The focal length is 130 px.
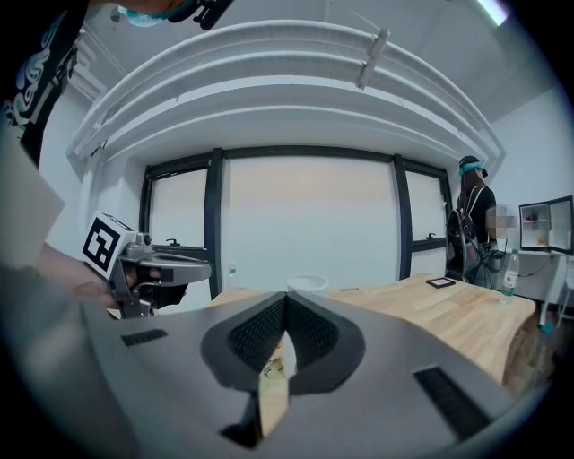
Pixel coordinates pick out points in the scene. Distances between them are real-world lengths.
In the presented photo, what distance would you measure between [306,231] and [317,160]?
0.648 m

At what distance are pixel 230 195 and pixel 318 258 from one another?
0.921 m

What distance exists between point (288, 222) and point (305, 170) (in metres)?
0.476

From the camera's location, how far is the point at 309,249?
1087mm

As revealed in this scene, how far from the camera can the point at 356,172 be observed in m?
1.121

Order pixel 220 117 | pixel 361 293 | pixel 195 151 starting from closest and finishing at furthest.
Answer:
pixel 361 293
pixel 220 117
pixel 195 151

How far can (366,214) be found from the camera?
1106 millimetres

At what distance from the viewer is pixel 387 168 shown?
44.46 inches

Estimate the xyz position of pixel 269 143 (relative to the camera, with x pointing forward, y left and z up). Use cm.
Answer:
(103.9, 15.1, 69.7)

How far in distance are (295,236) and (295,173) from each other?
1.752 ft

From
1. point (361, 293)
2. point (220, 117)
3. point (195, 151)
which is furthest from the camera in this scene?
point (195, 151)

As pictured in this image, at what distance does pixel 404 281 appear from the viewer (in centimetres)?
66.4

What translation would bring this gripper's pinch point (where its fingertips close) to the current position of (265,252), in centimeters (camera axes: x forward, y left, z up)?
(97.5, 17.5, -16.2)

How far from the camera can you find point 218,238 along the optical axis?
103.4 cm

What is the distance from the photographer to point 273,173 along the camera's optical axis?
3.642 feet

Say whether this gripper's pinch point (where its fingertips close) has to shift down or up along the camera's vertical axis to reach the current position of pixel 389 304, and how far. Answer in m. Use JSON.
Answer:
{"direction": "down", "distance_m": 0.301}

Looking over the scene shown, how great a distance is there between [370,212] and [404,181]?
0.495 m

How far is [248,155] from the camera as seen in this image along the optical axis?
42.59 inches

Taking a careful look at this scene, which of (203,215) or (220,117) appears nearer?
(220,117)

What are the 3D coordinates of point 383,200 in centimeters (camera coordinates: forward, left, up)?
(111.5, -91.1, 24.4)

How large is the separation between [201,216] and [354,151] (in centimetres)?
149.0

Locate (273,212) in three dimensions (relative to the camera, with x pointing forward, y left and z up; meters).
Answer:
(1.096, 0.116, 0.108)

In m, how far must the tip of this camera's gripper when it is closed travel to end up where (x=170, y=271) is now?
0.154

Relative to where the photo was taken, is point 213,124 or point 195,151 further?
point 195,151

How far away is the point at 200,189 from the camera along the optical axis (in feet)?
3.455

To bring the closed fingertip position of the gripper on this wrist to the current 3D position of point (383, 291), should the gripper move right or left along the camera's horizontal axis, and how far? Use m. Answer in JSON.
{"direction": "right", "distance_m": 0.530}

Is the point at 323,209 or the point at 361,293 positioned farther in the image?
the point at 323,209
